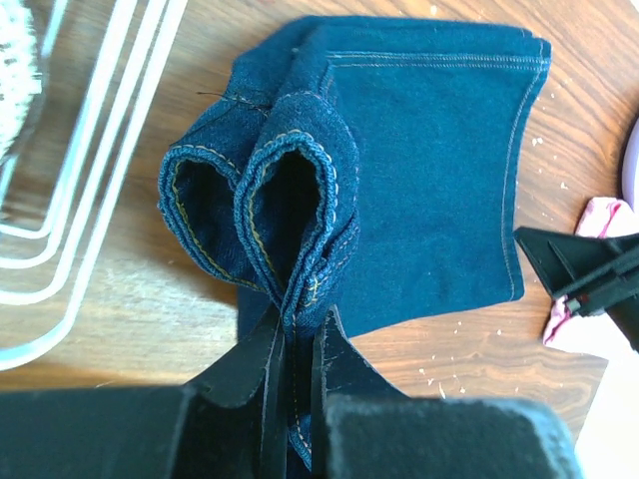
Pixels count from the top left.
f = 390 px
distance from the surface at (98, 145) to the surface at (66, 349) is roughly 125 millimetres
In this image, the surface at (614, 115) is behind the surface at (349, 316) by roughly 157 millimetres.
Looking through the camera, the surface at (88, 325) is about 238 millimetres away.
The vector from the surface at (349, 316) to the surface at (157, 175) has a length of 187 millimetres.
Checking the surface at (66, 349) against the surface at (369, 272), the one with less depth is the surface at (66, 349).
The camera depth at the surface at (98, 145) is 217 millimetres.
The range from the camera to the surface at (157, 175) is 236 millimetres.
